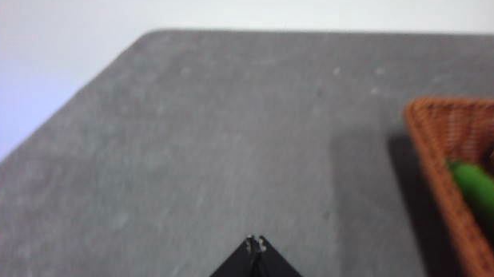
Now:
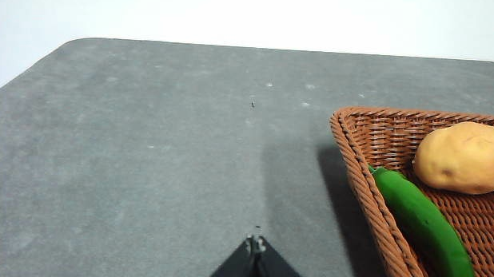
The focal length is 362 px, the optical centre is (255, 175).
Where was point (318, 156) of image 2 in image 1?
[388, 144]
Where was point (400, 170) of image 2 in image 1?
[477, 164]
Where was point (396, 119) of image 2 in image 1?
[473, 110]
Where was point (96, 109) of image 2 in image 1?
[173, 100]
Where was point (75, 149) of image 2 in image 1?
[158, 138]
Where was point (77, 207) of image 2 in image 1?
[163, 191]
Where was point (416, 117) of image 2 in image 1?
out of view
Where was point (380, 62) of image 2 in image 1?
[456, 42]
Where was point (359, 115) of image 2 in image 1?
[434, 106]
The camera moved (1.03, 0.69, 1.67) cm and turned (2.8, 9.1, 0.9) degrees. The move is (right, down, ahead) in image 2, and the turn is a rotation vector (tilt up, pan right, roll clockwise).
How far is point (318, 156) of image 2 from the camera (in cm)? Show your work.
Match in image 1: (388, 144)
Lens distortion: small
With the camera's turn undone = (388, 144) rotated by (-2.8, -9.1, -0.9) degrees = (325, 161)
Disparity in x = 325 - 318 = 7 px, too small to triangulate
Estimated depth ~ 40.3 cm
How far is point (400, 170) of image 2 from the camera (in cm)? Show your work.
Match in image 1: (477, 164)
Lens distortion: small
With the camera's turn undone = (477, 164) rotated by (-2.8, -9.1, -0.9) degrees = (404, 179)
Disparity in y = 179 - 170 = 9 px, too small to triangulate
Estimated depth ~ 37.4 cm
